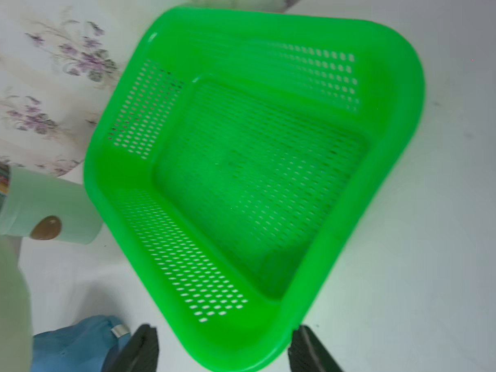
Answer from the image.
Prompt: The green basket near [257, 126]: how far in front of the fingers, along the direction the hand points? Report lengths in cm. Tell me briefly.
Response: Estimated 28.2 centimetres.

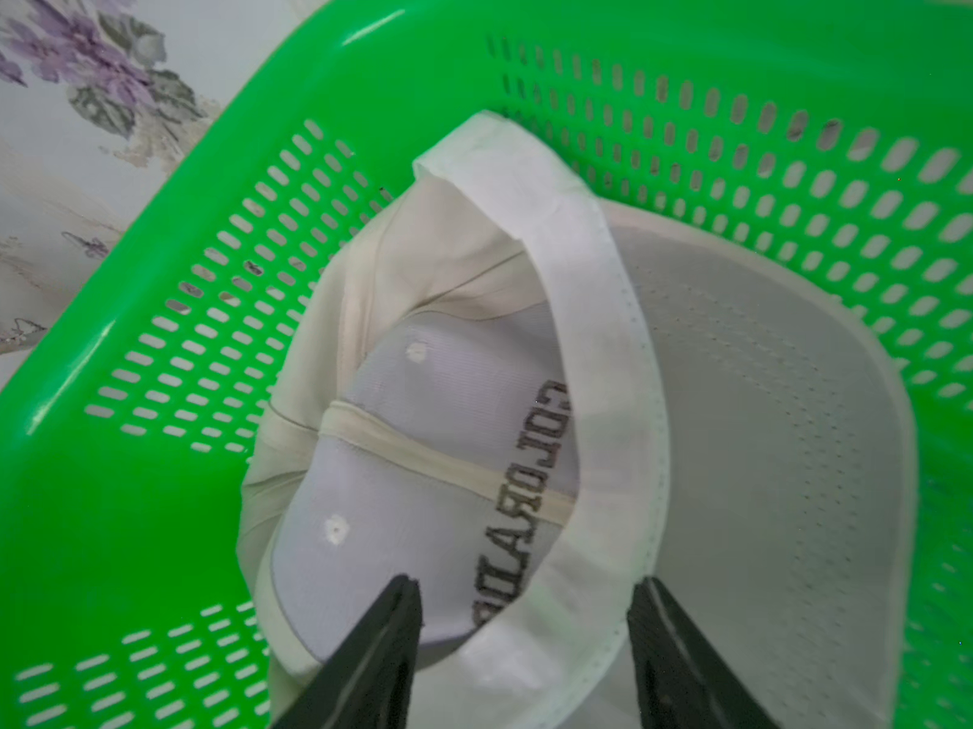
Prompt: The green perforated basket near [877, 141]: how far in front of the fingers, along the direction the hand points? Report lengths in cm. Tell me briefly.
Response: Estimated 4.4 centimetres.

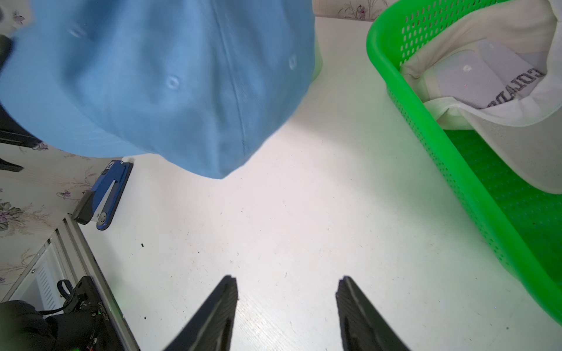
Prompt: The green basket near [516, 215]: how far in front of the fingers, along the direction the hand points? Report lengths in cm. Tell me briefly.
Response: Estimated 12.0 centimetres.

